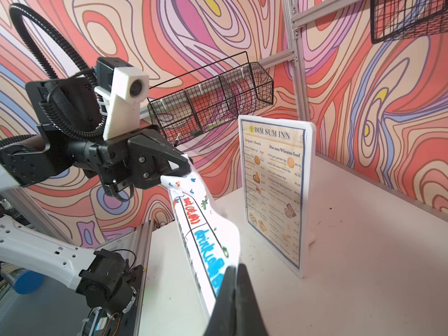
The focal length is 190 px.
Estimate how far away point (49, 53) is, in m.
0.508
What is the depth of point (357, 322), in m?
0.322
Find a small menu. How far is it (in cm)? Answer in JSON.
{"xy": [272, 145], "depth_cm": 39.1}
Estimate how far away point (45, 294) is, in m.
0.597
